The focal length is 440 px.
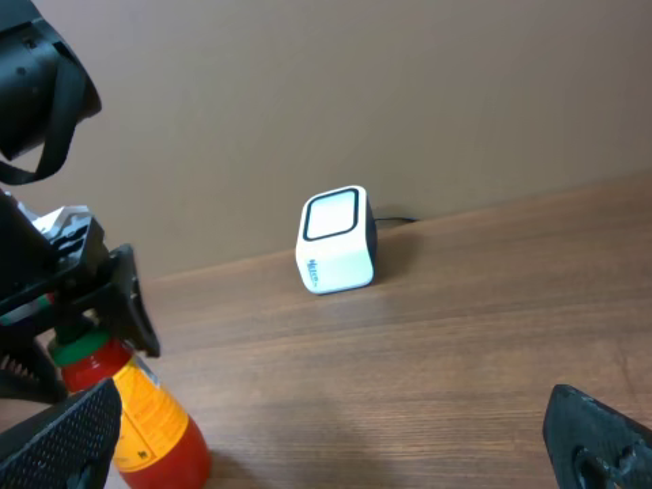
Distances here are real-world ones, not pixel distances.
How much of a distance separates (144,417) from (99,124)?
54.0 centimetres

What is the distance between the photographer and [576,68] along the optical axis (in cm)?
49.3

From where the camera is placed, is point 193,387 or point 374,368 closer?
point 374,368

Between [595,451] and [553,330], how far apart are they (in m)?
0.315

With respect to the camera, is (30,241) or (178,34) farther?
(178,34)

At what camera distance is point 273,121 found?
2.016 feet

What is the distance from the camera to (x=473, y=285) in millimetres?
449

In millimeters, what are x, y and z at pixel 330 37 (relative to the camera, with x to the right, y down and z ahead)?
(6, -256, 543)

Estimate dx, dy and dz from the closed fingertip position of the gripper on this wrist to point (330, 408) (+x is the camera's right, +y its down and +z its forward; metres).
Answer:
(0.003, 0.102, 0.274)

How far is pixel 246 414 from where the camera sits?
15.60 inches

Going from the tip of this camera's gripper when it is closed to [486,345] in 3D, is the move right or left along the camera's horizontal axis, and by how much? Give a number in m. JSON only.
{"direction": "right", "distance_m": 0.134}

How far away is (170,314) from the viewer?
648 mm

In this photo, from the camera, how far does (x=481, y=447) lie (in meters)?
0.288

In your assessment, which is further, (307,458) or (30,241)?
(307,458)

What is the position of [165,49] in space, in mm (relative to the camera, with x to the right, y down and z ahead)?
(-220, -267, 603)

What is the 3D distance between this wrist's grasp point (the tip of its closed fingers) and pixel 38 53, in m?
0.229

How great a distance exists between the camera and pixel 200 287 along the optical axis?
69.7 cm

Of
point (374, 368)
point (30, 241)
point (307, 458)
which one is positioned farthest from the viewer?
point (374, 368)

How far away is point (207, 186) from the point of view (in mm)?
694

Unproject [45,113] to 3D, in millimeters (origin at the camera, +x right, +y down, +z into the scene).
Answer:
(-145, -68, 228)

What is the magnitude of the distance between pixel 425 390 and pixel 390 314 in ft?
0.383

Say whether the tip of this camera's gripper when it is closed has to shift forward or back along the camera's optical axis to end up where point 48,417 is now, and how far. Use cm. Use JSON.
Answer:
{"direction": "back", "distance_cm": 2.0}

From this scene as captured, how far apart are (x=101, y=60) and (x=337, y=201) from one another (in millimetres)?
404

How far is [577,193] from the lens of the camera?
1.787 feet

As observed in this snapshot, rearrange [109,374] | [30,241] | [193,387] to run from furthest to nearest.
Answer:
[193,387], [109,374], [30,241]

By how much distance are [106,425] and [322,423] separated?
29.1 centimetres

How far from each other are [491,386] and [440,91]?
0.365m
